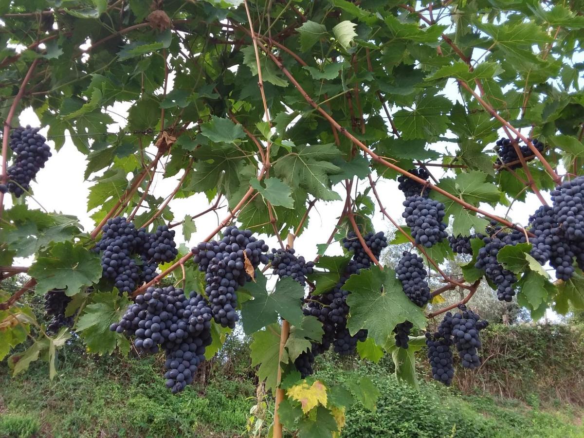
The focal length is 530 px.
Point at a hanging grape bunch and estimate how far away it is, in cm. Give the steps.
Pixel: (169, 330)
Endpoints: (143, 293), (196, 370)
Size in pixels = √((196 − 143)² + (370 − 293)²) = 93 px
True size ≈ 12.9 cm
Distance = focal length × true size ÷ size in pixels = 530 × 12.9 ÷ 93 = 73.5 cm
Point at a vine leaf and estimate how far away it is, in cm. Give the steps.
Pixel: (379, 304)
Endpoints: (349, 278), (424, 327)
Size in pixels = √((424 − 349)² + (327 − 278)²) = 90 px
True size ≈ 15.1 cm
Distance = focal length × true size ÷ size in pixels = 530 × 15.1 ÷ 90 = 88.9 cm
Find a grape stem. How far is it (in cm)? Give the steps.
Pixel: (374, 155)
Endpoints: (260, 46), (522, 230)
Size in pixels = √((522 − 260)² + (230 − 46)²) = 320 px
True size ≈ 53.4 cm
Distance = focal length × true size ÷ size in pixels = 530 × 53.4 ÷ 320 = 88.4 cm
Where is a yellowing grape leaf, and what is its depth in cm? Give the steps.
Pixel: (308, 394)
Endpoints: (286, 393), (326, 396)
Size in pixels = √((326 − 286)² + (396 − 393)²) = 40 px
True size ≈ 7.1 cm
Distance = focal length × true size ÷ size in pixels = 530 × 7.1 ÷ 40 = 94.1 cm
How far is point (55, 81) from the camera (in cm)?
111.4
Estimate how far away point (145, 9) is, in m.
1.066
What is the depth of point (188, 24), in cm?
111.7
